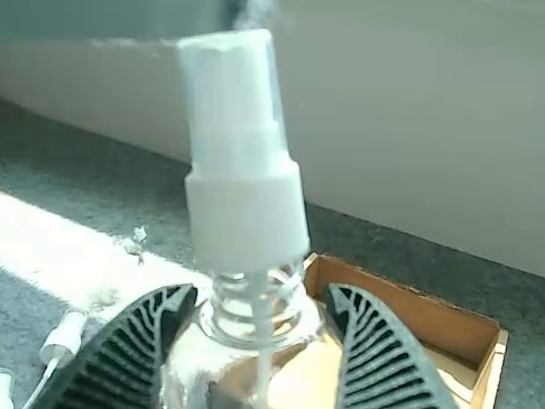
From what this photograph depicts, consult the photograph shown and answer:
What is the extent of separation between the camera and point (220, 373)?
0.342 ft

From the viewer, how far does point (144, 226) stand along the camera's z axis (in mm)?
497

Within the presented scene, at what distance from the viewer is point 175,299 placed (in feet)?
0.374

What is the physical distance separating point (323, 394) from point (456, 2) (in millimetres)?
406

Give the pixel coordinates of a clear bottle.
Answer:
(242, 344)

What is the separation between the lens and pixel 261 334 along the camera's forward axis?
0.348ft

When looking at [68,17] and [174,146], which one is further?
[174,146]

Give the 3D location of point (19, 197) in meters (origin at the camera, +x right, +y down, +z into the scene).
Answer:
(-0.259, -0.007, 0.523)

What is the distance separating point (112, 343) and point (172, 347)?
0.61 inches

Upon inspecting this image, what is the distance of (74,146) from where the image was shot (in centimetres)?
63.7

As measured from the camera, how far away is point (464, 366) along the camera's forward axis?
1.235 feet

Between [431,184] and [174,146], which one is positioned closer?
[431,184]

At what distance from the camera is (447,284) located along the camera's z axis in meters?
0.463

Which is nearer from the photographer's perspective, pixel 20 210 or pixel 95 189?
pixel 20 210

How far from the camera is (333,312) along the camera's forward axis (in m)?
0.115

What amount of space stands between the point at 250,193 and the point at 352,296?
3.6 centimetres

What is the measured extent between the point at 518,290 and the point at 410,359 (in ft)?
1.392

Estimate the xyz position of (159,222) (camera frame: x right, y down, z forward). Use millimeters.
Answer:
(-113, 18, 506)
